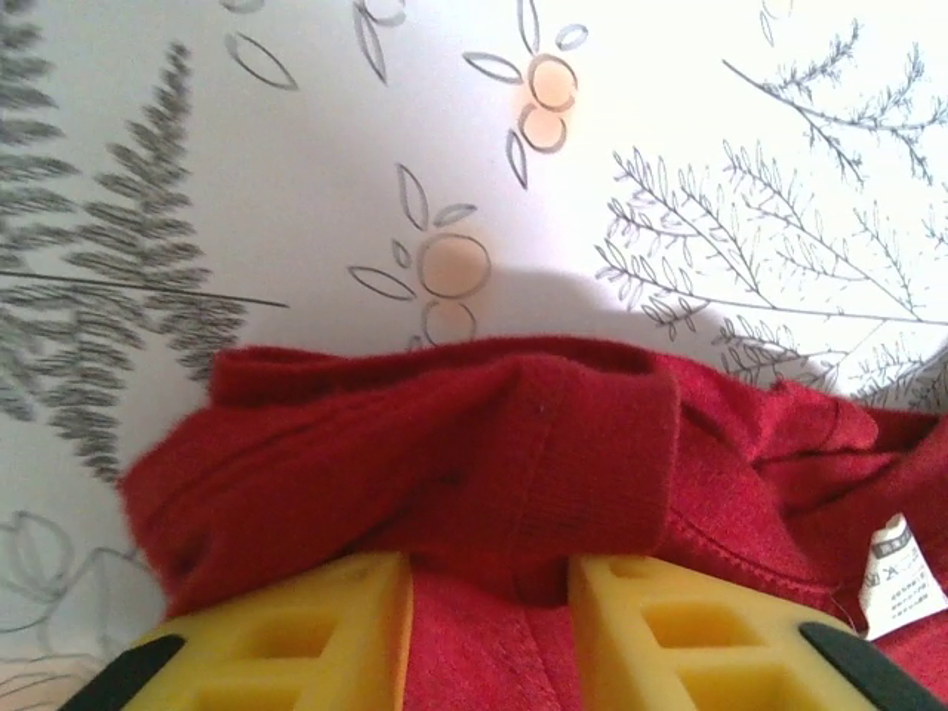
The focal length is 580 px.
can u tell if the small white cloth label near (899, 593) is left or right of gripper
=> right
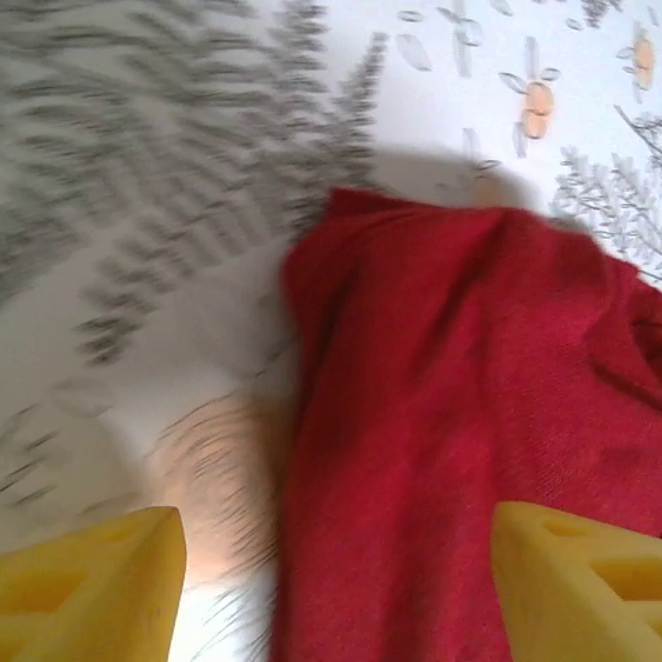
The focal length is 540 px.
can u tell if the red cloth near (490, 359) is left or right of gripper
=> right
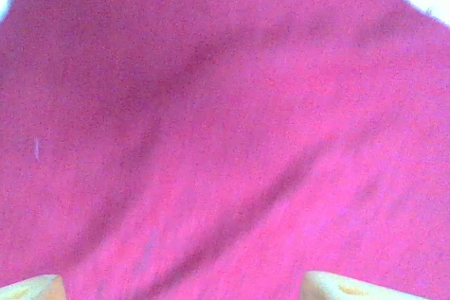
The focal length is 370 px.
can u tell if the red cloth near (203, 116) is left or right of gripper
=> right
